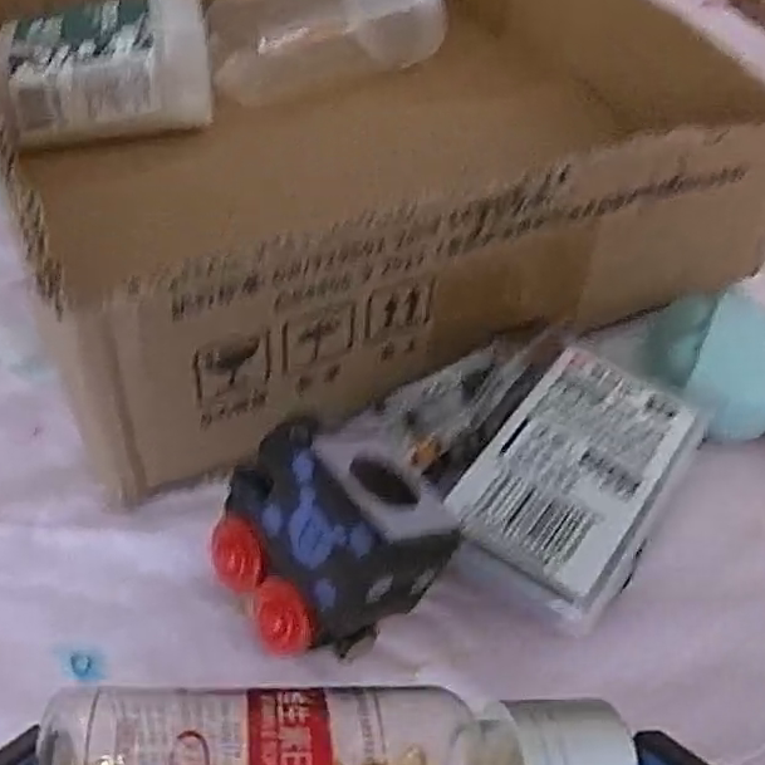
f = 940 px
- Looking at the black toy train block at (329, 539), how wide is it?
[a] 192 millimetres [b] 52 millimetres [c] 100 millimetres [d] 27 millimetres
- b
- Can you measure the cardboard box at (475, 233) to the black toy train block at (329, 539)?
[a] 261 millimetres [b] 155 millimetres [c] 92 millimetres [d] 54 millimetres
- c
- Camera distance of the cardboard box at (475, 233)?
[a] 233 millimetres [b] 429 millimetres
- a
